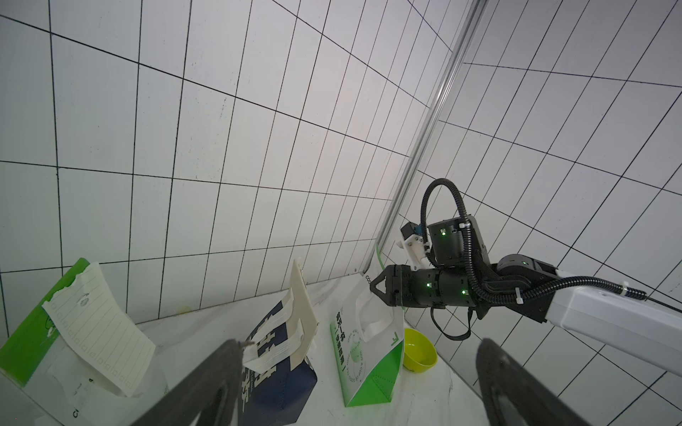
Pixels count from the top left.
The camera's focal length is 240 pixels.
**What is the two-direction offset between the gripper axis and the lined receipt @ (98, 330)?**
You'd move 0.268 meters to the left and 0.128 meters down.

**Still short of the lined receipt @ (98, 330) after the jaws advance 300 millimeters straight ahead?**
Nope.

